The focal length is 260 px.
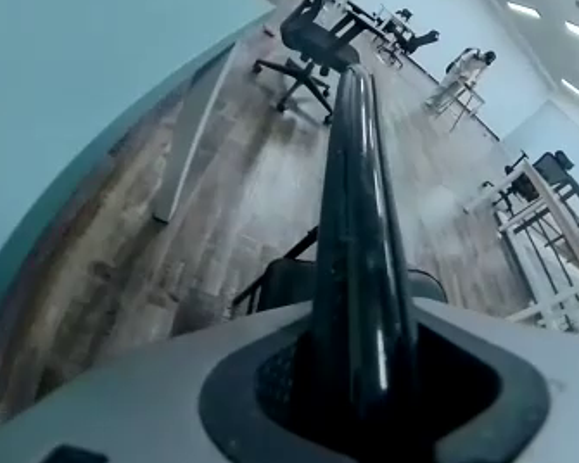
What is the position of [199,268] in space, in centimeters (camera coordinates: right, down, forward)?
(-30.1, 12.8, 92.0)

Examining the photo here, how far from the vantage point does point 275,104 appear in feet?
5.123

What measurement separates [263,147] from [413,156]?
1.606 metres

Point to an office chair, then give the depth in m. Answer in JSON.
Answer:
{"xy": [315, 50], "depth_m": 1.298}

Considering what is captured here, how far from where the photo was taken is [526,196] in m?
2.337

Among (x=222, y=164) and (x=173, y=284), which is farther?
(x=222, y=164)

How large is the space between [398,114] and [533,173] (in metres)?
1.655

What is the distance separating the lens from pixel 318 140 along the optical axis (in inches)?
62.00

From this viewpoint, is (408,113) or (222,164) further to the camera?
(408,113)

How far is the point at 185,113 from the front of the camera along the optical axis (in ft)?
1.857

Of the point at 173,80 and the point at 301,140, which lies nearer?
the point at 173,80

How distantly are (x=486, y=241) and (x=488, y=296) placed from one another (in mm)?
686

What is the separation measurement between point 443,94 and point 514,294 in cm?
360.3

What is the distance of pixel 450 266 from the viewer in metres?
1.552

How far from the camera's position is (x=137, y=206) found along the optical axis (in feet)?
2.981

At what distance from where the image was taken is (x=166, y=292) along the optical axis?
2.747 feet

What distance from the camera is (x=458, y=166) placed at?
2699 mm

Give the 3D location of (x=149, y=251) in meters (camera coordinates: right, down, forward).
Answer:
(-0.454, 0.075, 0.867)
